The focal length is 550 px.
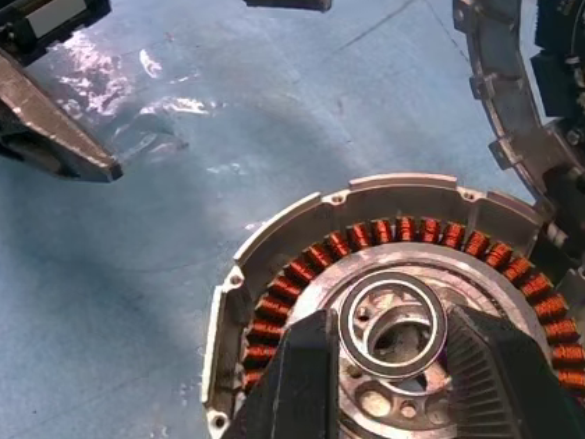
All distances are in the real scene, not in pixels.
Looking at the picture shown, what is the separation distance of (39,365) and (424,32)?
19.3 centimetres

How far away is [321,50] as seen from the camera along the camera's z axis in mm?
234

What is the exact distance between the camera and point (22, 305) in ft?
0.559

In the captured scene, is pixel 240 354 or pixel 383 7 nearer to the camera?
pixel 240 354

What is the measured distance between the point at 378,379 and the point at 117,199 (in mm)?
123

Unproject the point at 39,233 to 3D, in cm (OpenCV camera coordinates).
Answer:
(-8.3, 0.5, 18.7)

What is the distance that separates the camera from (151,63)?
0.237m

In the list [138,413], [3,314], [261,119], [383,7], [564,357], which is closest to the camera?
[564,357]

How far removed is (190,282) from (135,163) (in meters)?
0.056

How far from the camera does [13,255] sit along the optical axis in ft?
0.597

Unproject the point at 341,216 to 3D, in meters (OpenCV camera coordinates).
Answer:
(0.013, 0.000, 0.145)

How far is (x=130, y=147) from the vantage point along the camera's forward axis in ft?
0.683

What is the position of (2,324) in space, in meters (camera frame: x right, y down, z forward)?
(-0.086, 0.032, 0.167)

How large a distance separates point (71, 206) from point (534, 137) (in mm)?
148

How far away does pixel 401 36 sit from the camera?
23.6cm

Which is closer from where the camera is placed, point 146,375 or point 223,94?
point 146,375

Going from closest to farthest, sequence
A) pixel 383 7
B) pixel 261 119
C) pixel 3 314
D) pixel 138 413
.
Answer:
pixel 138 413, pixel 3 314, pixel 261 119, pixel 383 7

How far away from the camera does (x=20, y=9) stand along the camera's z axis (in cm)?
16.2

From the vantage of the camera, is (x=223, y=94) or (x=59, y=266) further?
(x=223, y=94)

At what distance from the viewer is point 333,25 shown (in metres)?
0.244

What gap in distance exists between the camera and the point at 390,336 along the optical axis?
11.7 centimetres

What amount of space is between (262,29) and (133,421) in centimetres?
17.1

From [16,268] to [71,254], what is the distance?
17 millimetres
